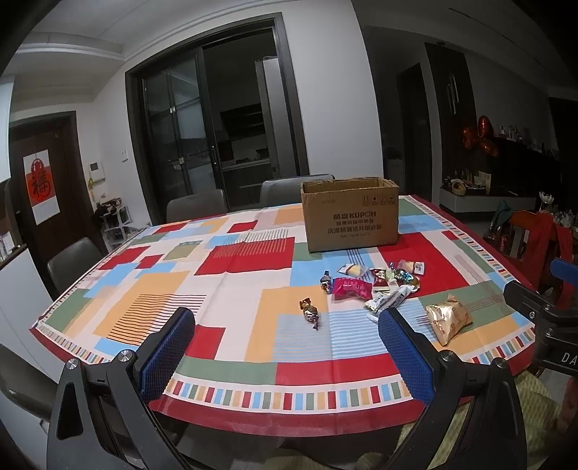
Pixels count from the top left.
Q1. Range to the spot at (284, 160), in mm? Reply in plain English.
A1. Seen from the camera, the spot at (284, 160) lies at a depth of 1795 millimetres.

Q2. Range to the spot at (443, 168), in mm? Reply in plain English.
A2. Seen from the camera, the spot at (443, 168) lies at a depth of 2128 millimetres.

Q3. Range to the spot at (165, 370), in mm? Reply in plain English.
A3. Seen from the camera, the spot at (165, 370) lies at a depth of 73 millimetres.

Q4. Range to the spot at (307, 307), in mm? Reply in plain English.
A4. Seen from the camera, the spot at (307, 307) lies at a depth of 359 millimetres.

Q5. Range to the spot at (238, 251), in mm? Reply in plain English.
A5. Seen from the camera, the spot at (238, 251) lies at a depth of 627 millimetres.

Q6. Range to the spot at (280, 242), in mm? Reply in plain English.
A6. Seen from the camera, the spot at (280, 242) lies at a depth of 641 millimetres.

